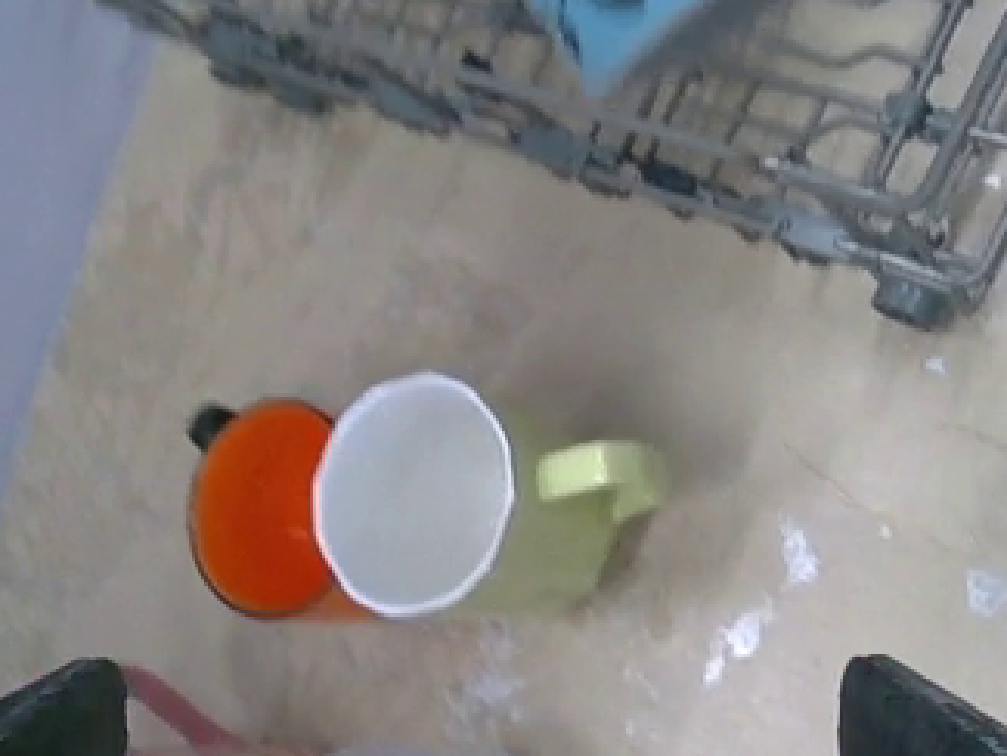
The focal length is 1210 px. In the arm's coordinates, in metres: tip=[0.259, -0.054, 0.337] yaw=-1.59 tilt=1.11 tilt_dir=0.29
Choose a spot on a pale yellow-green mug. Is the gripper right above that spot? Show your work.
Pale yellow-green mug: at (450, 503)
Spot straight below the gripper: (989, 709)
Offset right in the image: about -0.178 m
Offset up in the image: about 0.078 m
Image right, in the arm's axes = (cos(yaw), sin(yaw)) = (cos(-1.59), sin(-1.59)) = (-0.019, -1.000)
Image up, in the arm's axes = (-sin(yaw), cos(yaw)) = (1.000, -0.019)
Move = offset right * image right + offset up * image up = -0.178 * (-0.019, -1.000) + 0.078 * (1.000, -0.019) = (0.081, 0.177) m
Target = tip + move = (0.259, -0.054) + (0.081, 0.177) = (0.340, 0.123) m
Distance to move = sqrt(0.081^2 + 0.177^2) = 0.195 m
Lined up (within 0.02 m)? 0.195 >= 0.02, so no
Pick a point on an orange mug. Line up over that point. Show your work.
Orange mug: at (252, 528)
Spot straight below the gripper: (989, 709)
Offset right in the image: about -0.273 m
Offset up in the image: about 0.075 m
Image right, in the arm's axes = (cos(yaw), sin(yaw)) = (cos(-1.59), sin(-1.59)) = (-0.019, -1.000)
Image up, in the arm's axes = (-sin(yaw), cos(yaw)) = (1.000, -0.019)
Move = offset right * image right + offset up * image up = -0.273 * (-0.019, -1.000) + 0.075 * (1.000, -0.019) = (0.080, 0.272) m
Target = tip + move = (0.259, -0.054) + (0.080, 0.272) = (0.339, 0.218) m
Distance to move = sqrt(0.080^2 + 0.272^2) = 0.284 m
Lined up already (within 0.02 m)? 0.284 >= 0.02, so no
